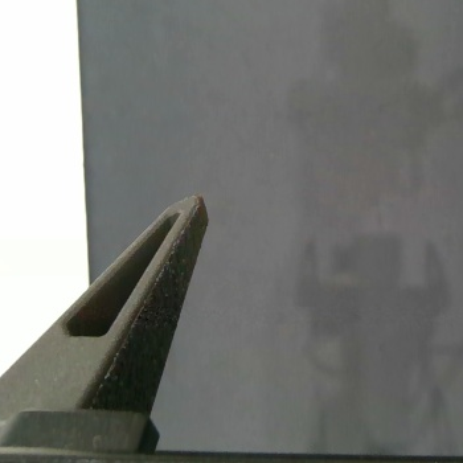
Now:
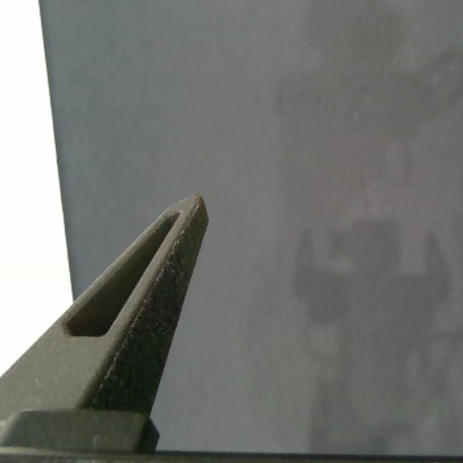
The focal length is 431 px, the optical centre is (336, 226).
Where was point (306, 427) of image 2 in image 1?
[310, 436]
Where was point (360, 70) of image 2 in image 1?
[378, 90]
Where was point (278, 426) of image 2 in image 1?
[282, 433]
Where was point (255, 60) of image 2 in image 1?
[278, 76]
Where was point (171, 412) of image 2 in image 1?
[178, 414]
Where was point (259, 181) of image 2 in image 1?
[276, 192]
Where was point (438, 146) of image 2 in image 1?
[450, 165]
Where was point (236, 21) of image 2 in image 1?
[261, 39]
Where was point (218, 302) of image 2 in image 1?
[230, 307]
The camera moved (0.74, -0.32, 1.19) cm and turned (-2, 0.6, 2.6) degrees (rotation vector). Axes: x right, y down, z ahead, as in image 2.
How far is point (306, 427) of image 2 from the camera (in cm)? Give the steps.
Match in image 1: (310, 436)
Lens distortion: small
With the camera's turn undone = (310, 436) rotated by (2, -0.6, -2.6) degrees = (315, 419)
Parallax in x = 315 - 306 = 9 px, too small to triangulate
Depth by eye ≈ 39.3 cm
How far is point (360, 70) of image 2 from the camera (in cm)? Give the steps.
Match in image 1: (378, 90)
Lens distortion: small
With the camera's turn undone = (378, 90) rotated by (2, -0.6, -2.6) degrees = (367, 72)
Parallax in x = 367 - 360 = 7 px, too small to triangulate
Depth by eye ≈ 37.2 cm
